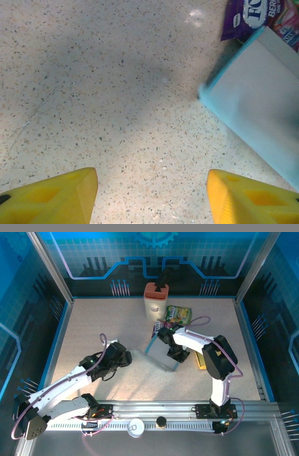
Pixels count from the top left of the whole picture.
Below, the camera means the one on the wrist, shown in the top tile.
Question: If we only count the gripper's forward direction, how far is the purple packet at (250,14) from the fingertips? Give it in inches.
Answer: 9.6 inches

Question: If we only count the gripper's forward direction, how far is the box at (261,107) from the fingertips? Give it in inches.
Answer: 7.0 inches

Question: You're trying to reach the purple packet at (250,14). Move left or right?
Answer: right

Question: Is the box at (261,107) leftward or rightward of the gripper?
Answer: right

